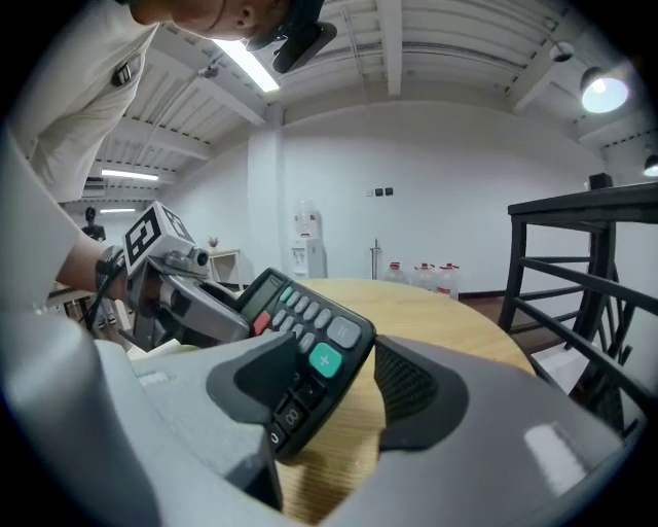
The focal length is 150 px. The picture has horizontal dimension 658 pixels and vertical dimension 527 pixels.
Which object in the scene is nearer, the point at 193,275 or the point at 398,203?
the point at 193,275

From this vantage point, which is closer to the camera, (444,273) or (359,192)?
(444,273)

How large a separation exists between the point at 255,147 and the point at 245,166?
42.6 cm

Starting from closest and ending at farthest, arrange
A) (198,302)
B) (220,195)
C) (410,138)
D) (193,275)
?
1. (198,302)
2. (193,275)
3. (410,138)
4. (220,195)

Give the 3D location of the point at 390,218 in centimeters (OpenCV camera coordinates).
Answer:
(67.7, -47.9, 172.7)

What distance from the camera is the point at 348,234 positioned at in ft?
6.19

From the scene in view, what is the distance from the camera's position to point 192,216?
104.57 inches

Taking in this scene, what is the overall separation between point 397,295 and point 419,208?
1.68 m

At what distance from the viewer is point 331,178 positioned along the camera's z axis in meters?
1.82

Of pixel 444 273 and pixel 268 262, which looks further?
pixel 268 262

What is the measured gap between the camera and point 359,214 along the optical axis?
1815mm

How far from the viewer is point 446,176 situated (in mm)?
1448

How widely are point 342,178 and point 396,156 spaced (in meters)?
0.70

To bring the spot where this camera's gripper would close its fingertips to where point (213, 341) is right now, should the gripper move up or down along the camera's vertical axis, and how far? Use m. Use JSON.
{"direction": "down", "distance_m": 0.019}

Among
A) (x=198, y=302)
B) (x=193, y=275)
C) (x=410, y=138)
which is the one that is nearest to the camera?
(x=198, y=302)

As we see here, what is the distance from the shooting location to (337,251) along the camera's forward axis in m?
1.95

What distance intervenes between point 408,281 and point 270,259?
1793 mm

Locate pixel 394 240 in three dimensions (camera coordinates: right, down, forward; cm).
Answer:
(73.1, -22.8, 175.4)

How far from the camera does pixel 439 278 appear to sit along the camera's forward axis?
59.05 inches

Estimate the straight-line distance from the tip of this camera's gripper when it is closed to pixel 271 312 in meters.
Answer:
0.05

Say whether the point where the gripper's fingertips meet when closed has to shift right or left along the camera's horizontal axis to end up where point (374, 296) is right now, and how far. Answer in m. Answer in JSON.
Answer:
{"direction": "right", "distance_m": 0.105}

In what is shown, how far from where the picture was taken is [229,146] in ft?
6.98

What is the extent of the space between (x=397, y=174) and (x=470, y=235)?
1132 millimetres

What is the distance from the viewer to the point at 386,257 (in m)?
1.81

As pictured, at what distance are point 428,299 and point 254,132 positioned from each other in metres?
2.83

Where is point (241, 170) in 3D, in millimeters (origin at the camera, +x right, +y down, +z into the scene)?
(-1500, -1471, 2146)

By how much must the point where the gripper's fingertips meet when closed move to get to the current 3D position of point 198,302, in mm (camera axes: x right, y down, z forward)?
(-105, -17, -1)
